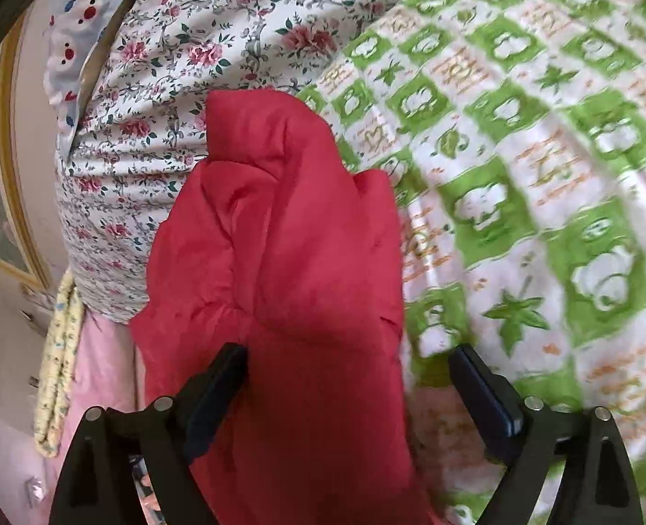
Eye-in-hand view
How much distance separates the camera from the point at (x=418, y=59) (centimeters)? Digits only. 15.6
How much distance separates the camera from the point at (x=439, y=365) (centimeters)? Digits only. 11.2
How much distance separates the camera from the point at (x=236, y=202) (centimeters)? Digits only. 14.6
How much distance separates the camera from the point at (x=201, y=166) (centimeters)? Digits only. 18.6
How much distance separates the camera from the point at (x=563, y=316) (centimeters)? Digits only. 7.0
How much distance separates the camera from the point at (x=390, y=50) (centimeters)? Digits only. 17.7
